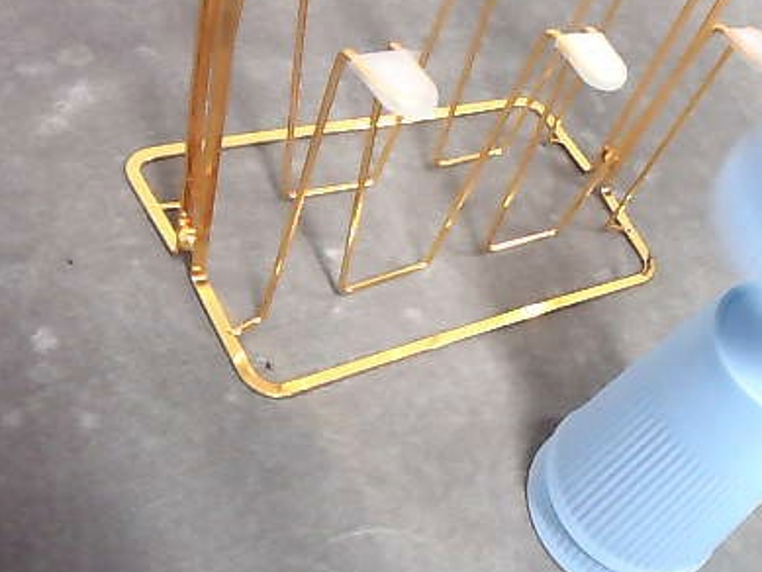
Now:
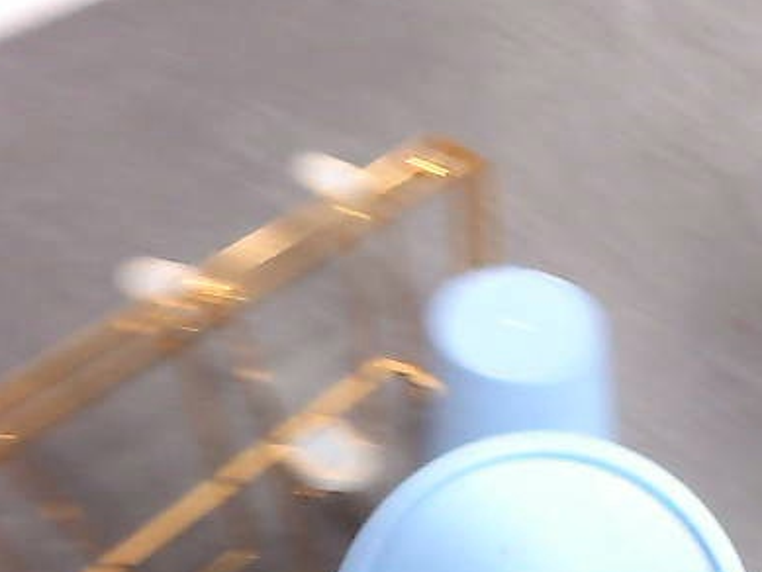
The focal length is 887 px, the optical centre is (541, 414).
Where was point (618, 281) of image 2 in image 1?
[732, 128]
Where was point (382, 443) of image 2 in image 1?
[506, 158]
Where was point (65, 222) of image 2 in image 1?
out of view
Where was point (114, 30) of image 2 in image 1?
out of view
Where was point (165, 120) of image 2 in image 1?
out of view
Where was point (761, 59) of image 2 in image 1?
out of view
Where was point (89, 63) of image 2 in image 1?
out of view
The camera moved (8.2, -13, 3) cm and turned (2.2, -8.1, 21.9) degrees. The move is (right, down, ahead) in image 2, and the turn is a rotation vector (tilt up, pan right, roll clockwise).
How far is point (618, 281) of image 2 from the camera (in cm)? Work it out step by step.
In image 1: (732, 128)
Lens distortion: small
With the camera's turn undone = (732, 128) rotated by (-2.2, 8.1, -21.9) degrees = (743, 81)
Parallax in y = 81 - 281 = -200 px
Pixels from centre = 81 - 414 = -333 px
Depth = (focal length * move down - pixels from centre * move ahead) / parallax = (887 * (-13) - (-333) * 3) / (-200) = (-11531 - (-999)) / (-200) = -10532 / (-200) = 52.7 cm
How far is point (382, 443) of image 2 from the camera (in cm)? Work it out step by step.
In image 1: (506, 158)
Lens distortion: small
With the camera's turn undone = (506, 158) rotated by (-2.2, 8.1, -21.9) degrees = (543, 202)
Parallax in y = 202 - 443 = -241 px
Pixels from centre = 202 - 414 = -212 px
Depth = (focal length * move down - pixels from centre * move ahead) / parallax = (887 * (-13) - (-212) * 3) / (-241) = (-11531 - (-636)) / (-241) = -10895 / (-241) = 45.2 cm
